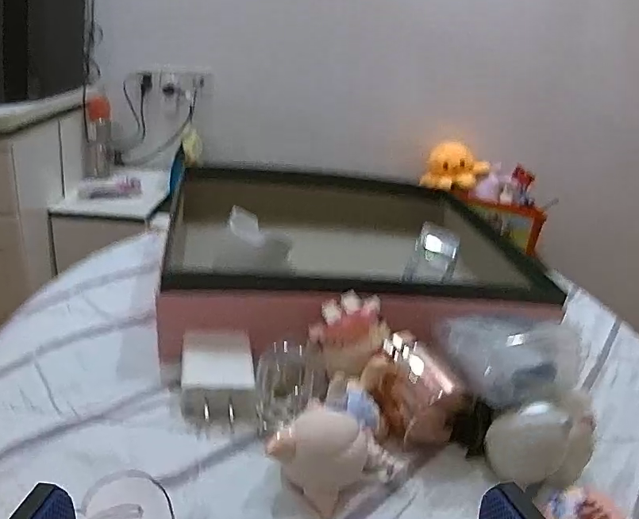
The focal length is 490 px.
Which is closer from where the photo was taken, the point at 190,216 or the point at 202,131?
the point at 190,216

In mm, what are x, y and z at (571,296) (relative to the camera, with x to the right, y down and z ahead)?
(261, 28, 460)

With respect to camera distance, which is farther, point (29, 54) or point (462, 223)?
point (29, 54)

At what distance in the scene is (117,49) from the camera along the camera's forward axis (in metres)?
1.40

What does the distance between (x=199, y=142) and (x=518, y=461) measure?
1421 millimetres

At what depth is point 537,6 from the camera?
131.4cm

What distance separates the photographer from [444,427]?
0.804ft

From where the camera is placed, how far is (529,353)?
232 mm

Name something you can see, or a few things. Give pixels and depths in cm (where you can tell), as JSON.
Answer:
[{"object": "clear packet", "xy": [511, 352]}, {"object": "pink box", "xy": [364, 237], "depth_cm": 49.4}, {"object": "white round gadget", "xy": [531, 440], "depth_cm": 20.7}, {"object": "rose-gold case", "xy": [416, 392], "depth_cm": 23.8}, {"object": "pink pig toy", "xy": [325, 451], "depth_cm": 19.7}, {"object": "clear cup", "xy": [285, 384]}]

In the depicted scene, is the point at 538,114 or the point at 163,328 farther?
the point at 538,114

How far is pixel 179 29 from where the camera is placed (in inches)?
54.28

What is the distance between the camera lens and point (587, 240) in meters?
1.62

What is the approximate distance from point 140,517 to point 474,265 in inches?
14.74

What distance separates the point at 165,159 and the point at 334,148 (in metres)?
0.55

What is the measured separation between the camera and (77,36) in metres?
1.27

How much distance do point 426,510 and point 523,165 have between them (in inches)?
60.51

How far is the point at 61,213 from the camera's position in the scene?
1216mm

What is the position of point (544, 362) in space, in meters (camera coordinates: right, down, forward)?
(0.119, 0.049, 0.234)
